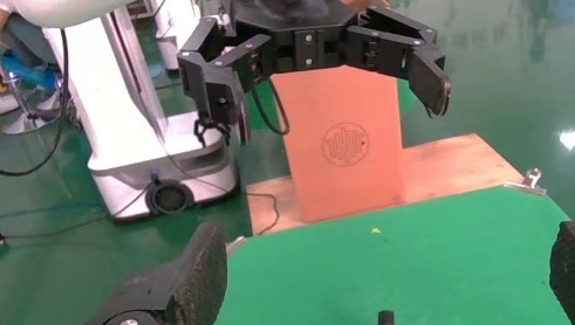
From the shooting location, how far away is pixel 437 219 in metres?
0.853

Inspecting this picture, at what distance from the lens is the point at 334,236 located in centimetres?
86.5

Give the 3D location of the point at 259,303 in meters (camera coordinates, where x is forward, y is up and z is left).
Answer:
(0.749, -0.208, 0.040)

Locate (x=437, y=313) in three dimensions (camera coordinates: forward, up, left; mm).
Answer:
(668, -209, -206)

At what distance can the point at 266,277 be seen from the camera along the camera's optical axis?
31.41 inches

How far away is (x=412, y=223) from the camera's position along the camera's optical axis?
0.857m

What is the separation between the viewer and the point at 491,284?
69.6 cm

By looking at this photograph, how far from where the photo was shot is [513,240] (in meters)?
0.772

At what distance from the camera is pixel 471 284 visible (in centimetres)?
70.4

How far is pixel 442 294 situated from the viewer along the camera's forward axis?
699 mm

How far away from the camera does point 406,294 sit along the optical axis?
71.3cm
